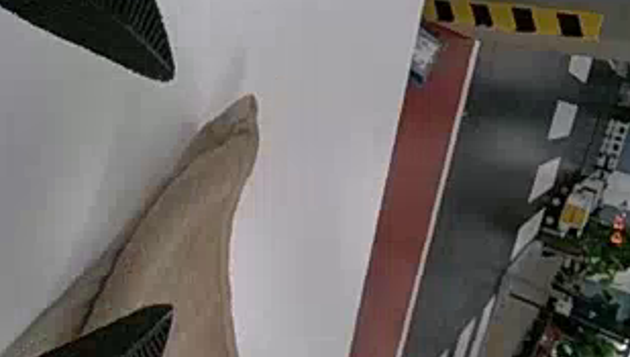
Question: How much farther from the viewer is the spot at pixel (590, 84) than the spot at pixel (123, 219)? Answer in meters. Leave out the unit.
Answer: 7.43

Question: Depth estimate for the spot at pixel (555, 103), please. Answer in meters. Leave out the unit.
Answer: 5.64

Question: Q: distance between the spot at pixel (567, 182) and the spot at pixel (343, 74)? Answer in meters. Leave out the unit.
Answer: 9.94

Question: Tell me: the spot at pixel (372, 343) or the spot at pixel (343, 74), which is nearer the camera?
Answer: spot at pixel (343, 74)

Question: Does the spot at pixel (567, 182) fall at a range of less than 3.8 m from the camera?
Answer: No.

